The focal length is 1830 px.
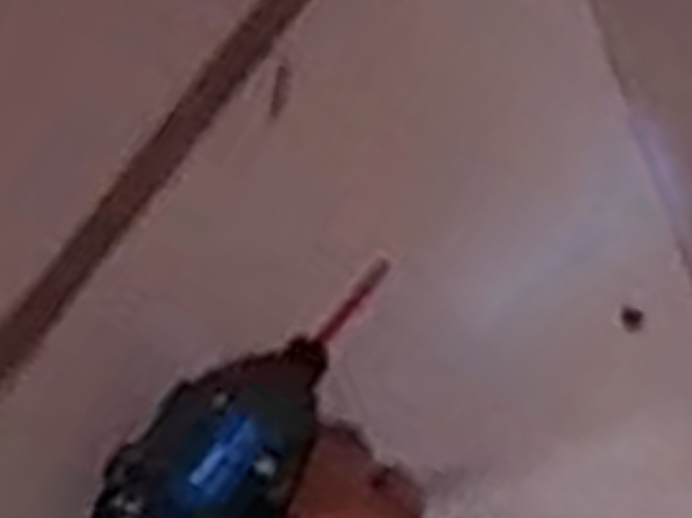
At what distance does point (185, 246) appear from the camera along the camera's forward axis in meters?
0.873

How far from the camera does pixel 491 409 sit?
86.7cm

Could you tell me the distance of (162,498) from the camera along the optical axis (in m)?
0.701

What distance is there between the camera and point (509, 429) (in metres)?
0.871

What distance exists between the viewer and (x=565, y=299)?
85.8 centimetres

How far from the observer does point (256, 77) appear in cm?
89.6

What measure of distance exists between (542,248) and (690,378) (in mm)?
97

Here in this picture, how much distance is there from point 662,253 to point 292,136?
0.182 m

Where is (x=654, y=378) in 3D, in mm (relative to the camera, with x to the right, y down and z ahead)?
(144, 56, 879)

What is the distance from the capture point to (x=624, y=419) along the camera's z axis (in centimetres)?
88.3

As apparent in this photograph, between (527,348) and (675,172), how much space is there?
105 mm

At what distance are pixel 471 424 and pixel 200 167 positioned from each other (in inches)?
7.00

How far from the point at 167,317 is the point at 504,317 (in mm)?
157

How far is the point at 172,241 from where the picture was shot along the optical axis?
875 millimetres

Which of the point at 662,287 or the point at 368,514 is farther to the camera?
the point at 662,287

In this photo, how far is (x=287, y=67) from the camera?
0.899 metres

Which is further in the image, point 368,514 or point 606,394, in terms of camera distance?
point 606,394

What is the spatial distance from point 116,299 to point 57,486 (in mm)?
92

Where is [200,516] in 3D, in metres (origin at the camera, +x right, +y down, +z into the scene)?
(-0.056, 0.100, 0.705)

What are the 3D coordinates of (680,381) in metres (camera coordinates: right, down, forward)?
(0.156, 0.058, 0.880)

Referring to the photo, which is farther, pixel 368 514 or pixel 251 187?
pixel 251 187
